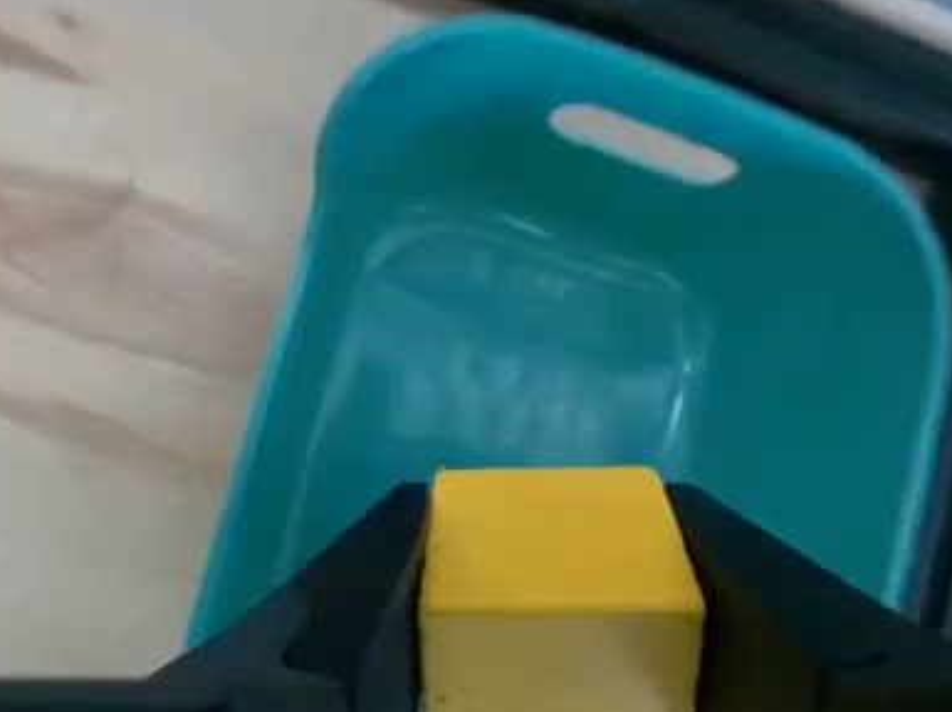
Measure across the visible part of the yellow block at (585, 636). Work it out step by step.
Physical span ≈ 2.9 cm
Edges: (421, 636), (701, 636)
Span in pixels = 701 − 421 = 280 px
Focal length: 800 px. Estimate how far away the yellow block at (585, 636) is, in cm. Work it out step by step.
Distance = focal length × physical span / span in pixels = 800 × 2.9 / 280 = 8.3 cm
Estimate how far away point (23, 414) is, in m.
0.16
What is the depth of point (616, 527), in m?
0.09
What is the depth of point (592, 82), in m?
0.13
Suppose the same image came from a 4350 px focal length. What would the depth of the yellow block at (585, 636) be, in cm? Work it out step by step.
Distance = focal length × physical span / span in pixels = 4350 × 2.9 / 280 = 45.1 cm
